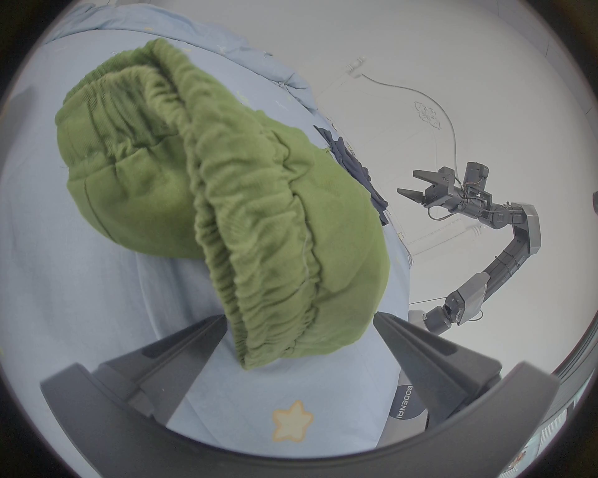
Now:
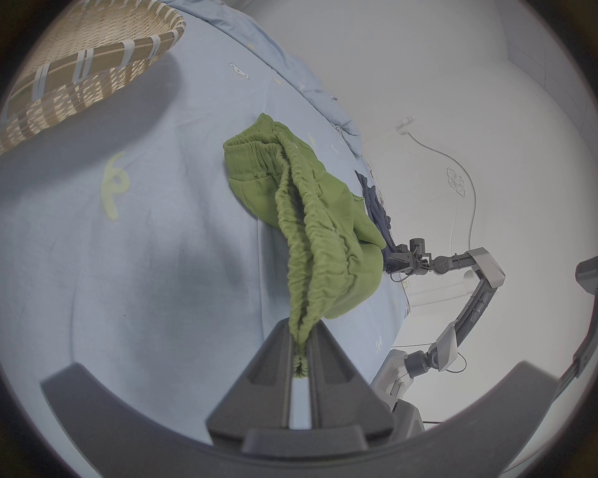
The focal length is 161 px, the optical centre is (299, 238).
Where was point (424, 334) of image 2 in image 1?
[434, 281]
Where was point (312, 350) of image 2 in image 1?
on the gripper
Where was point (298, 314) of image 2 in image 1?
moved
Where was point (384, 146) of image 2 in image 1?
[339, 95]
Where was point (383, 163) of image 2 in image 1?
[344, 112]
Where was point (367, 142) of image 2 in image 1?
[321, 95]
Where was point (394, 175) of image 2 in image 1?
[358, 122]
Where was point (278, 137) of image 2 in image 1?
moved
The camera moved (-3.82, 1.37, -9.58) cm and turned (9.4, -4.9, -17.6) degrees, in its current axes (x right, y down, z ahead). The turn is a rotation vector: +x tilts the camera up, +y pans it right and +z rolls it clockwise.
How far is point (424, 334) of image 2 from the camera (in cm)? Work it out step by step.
Match in image 1: (434, 281)
Lens distortion: too large to triangulate
Depth by eye ~ 58.9 cm
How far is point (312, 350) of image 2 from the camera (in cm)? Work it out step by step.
Match in image 1: it moves with the camera, so can't triangulate
Depth by eye ~ 6.3 cm
